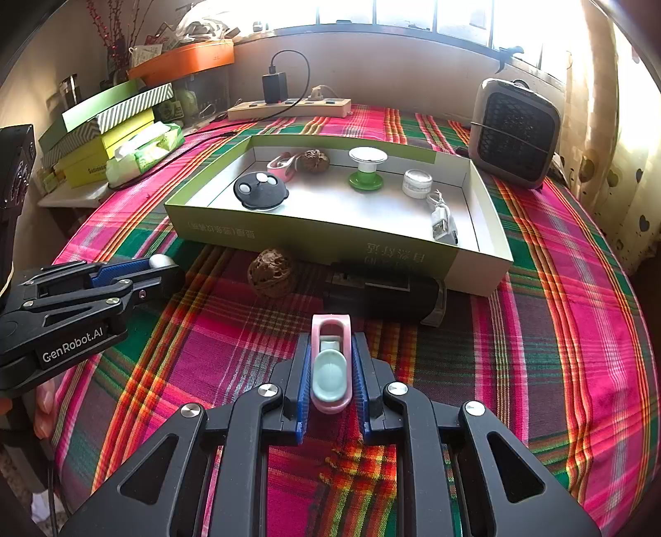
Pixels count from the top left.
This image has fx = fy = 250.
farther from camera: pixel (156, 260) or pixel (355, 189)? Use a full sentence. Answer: In this photo, of pixel (156, 260) and pixel (355, 189), the more distant one is pixel (355, 189).
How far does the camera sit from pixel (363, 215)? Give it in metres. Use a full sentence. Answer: From the lens, pixel (363, 215) is about 0.198 metres away.
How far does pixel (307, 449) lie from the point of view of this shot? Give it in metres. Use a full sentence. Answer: The distance from the camera to pixel (307, 449) is 0.095 metres.
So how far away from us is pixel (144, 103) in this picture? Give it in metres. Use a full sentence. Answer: The distance between the lens and pixel (144, 103) is 0.301 metres.
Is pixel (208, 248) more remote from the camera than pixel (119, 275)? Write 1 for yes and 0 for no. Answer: 1
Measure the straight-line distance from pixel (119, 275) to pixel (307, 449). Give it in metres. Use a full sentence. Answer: The 3D distance between pixel (119, 275) and pixel (307, 449) comes to 0.156 metres.
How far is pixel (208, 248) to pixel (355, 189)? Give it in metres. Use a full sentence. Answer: The segment joining pixel (208, 248) and pixel (355, 189) has a length of 0.138 metres.
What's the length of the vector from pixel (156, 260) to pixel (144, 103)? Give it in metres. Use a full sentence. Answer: The estimated distance from pixel (144, 103) to pixel (156, 260) is 0.429 metres.
